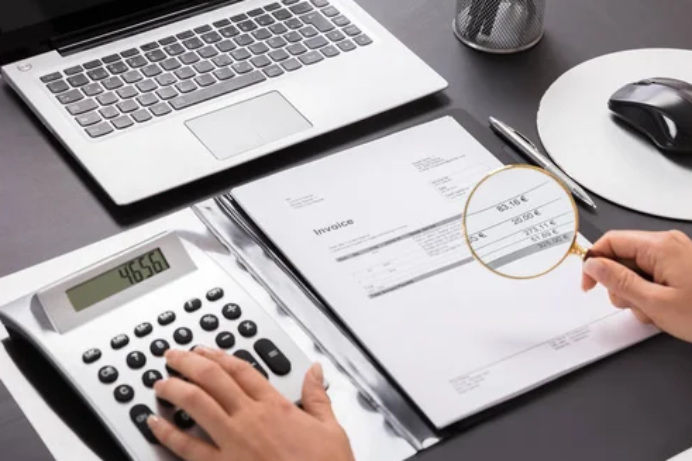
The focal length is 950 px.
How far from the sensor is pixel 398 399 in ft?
2.46

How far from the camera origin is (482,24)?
3.54ft

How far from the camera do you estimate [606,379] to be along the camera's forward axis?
0.78 meters

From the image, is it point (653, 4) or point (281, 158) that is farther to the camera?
point (653, 4)

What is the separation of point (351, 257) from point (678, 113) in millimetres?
364

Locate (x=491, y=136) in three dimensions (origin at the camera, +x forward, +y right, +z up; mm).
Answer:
(980, 151, 98)

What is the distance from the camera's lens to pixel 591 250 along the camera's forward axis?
2.72ft

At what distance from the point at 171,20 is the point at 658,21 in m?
0.58

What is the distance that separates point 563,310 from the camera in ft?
2.68

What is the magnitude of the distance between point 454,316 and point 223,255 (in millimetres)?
214

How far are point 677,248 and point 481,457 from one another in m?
0.26

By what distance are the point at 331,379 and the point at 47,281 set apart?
268mm

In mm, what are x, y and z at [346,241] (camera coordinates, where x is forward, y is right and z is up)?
(862, 0, -10)

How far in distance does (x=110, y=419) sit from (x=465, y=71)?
1.89ft

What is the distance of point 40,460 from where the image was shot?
71 centimetres

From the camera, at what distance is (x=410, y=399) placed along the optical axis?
0.75m

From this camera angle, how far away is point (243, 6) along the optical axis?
3.53 ft

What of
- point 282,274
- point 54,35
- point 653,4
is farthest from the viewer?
point 653,4

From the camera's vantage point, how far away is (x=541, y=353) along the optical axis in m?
0.78

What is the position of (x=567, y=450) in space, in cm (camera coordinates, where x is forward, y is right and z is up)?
(72, 17, -17)

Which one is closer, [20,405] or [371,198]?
[20,405]

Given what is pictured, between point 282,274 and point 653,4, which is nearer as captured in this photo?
point 282,274

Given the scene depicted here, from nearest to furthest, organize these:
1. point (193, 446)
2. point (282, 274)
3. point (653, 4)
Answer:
1. point (193, 446)
2. point (282, 274)
3. point (653, 4)
